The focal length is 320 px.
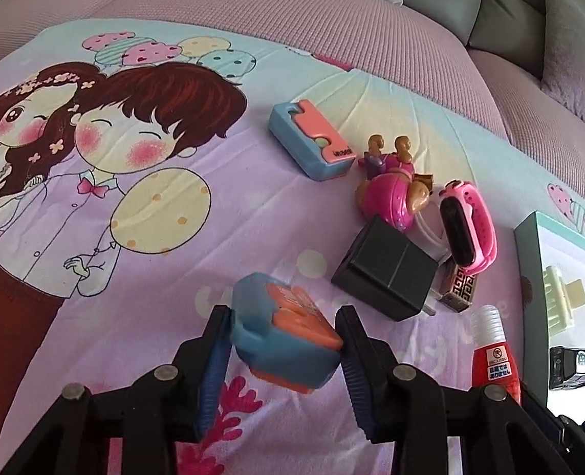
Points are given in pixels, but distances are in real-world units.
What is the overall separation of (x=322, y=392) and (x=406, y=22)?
2.155ft

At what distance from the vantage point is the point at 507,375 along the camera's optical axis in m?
0.12

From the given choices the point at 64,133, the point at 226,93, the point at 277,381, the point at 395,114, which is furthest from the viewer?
the point at 395,114

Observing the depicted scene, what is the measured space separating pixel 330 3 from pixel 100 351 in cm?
60.4

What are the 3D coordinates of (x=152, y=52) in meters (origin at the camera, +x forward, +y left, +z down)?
(0.265, 0.146, -0.195)

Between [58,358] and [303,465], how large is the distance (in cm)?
13.8

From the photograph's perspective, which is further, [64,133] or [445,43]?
[445,43]

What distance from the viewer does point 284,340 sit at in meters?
0.11

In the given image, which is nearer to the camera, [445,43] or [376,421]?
[376,421]

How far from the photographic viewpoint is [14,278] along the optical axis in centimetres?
13.6

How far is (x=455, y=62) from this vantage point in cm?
45.1

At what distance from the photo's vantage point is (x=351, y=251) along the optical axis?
17.5 centimetres

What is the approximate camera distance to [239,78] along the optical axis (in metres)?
0.26

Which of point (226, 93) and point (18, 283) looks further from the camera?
point (226, 93)

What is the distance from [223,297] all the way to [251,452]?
0.08m

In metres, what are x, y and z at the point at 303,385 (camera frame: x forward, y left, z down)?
(0.112, -0.005, 0.057)

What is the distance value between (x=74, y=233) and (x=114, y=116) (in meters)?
0.10

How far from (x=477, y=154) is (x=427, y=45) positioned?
0.31 m

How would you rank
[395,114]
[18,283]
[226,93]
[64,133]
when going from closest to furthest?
[18,283] → [64,133] → [226,93] → [395,114]

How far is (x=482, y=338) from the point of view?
0.14 m

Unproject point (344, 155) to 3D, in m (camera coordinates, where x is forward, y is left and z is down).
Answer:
(0.209, -0.036, -0.056)

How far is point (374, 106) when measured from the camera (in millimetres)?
278

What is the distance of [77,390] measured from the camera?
0.07m
